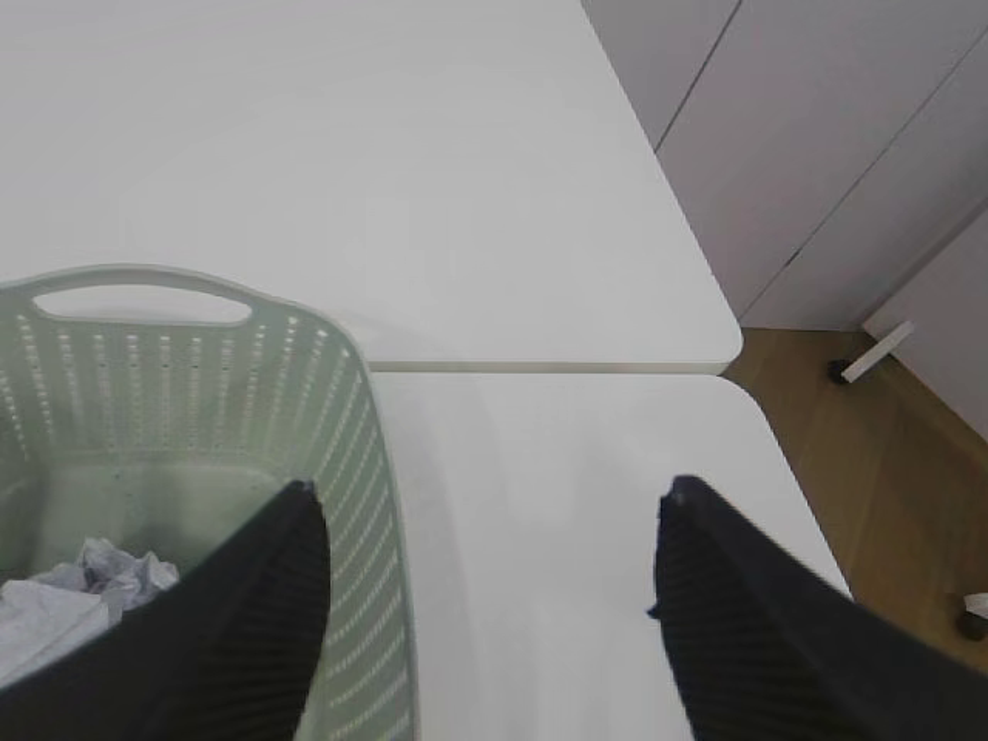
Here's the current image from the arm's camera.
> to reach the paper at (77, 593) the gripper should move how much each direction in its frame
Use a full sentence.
For the tool tip to get to the paper at (77, 593), move it 120 mm to the left, 87 mm down and 77 mm forward.
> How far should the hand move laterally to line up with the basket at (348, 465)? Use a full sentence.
To line the gripper up with the basket at (348, 465), it needs to move 51 mm to the left.
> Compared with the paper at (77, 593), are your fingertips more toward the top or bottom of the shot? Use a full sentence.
The fingertips are closer to the top edge than the paper at (77, 593).
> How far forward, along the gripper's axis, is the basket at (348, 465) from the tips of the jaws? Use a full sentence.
Along the gripper's pointing direction, the basket at (348, 465) lies ahead of the fingertips by 142 mm.
